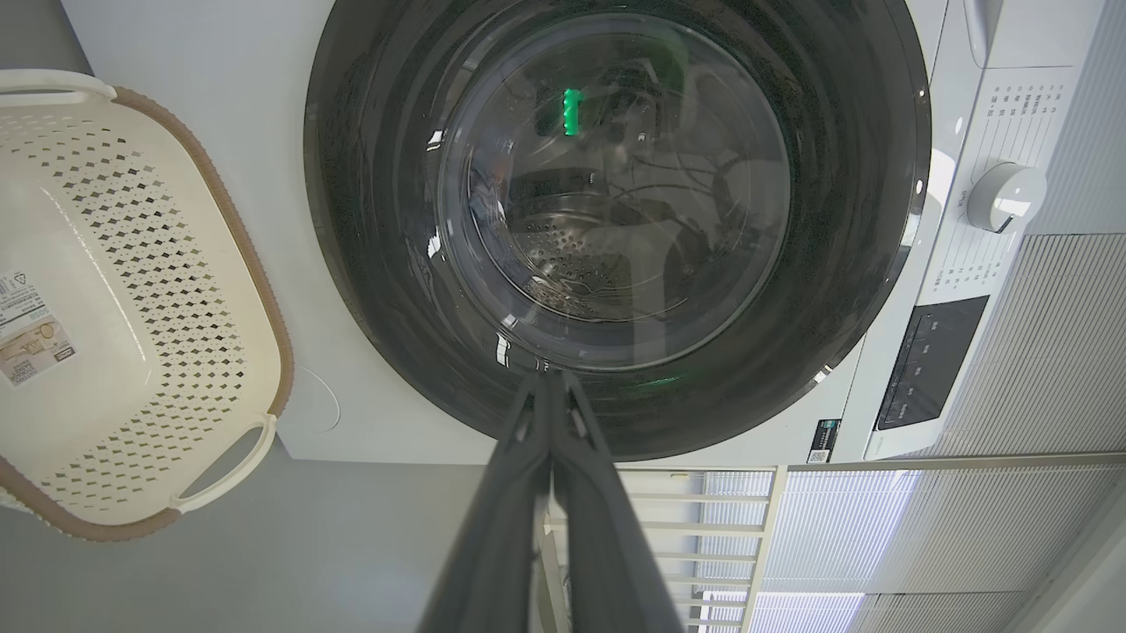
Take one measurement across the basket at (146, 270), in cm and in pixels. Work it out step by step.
Real size ≈ 30.0 cm
Endpoints: (146, 98), (146, 534)
Size in pixels = 534 - 98 = 436 px
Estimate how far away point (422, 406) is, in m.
0.468
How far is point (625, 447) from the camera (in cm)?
40.6
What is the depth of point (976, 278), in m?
0.334
